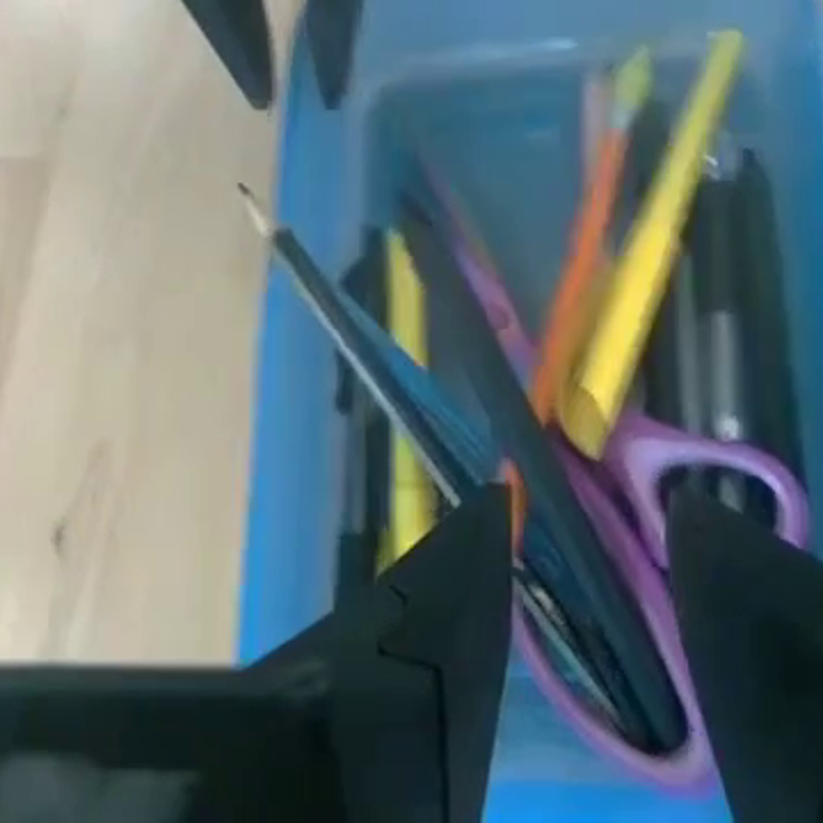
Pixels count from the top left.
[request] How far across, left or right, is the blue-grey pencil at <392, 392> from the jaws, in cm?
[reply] 4.0 centimetres left
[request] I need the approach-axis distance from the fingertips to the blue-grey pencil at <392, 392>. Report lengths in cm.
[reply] 6.2 centimetres
